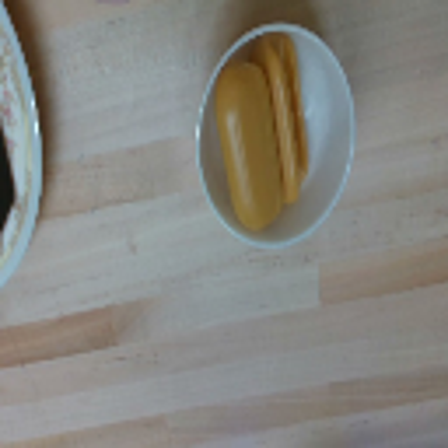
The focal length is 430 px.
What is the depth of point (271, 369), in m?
0.43
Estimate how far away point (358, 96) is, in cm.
33.4
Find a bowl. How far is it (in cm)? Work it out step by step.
Location: (327, 99)
Edge pixels: (197, 136), (355, 136)
Span in pixels = 355 − 197 = 158 px
True span ≈ 11.1 cm
Distance from the camera = focal length × true span ÷ span in pixels = 430 × 11.1 ÷ 158 = 30.2 cm
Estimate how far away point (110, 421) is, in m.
0.45
